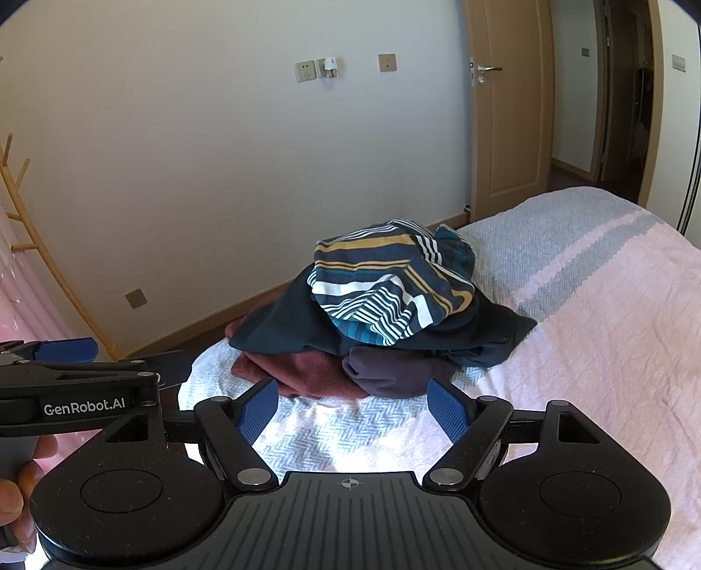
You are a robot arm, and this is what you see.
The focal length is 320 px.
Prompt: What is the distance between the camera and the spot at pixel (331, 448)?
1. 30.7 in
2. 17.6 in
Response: 2

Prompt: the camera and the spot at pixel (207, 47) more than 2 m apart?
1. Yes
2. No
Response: 2

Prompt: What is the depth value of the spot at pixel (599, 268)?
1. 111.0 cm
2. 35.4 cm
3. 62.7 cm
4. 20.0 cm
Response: 3

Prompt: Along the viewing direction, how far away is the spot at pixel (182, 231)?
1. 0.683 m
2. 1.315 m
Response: 2

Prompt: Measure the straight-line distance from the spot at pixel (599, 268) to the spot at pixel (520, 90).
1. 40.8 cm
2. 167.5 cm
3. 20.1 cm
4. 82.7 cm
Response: 2

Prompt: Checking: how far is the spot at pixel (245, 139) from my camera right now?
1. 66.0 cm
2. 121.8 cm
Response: 2

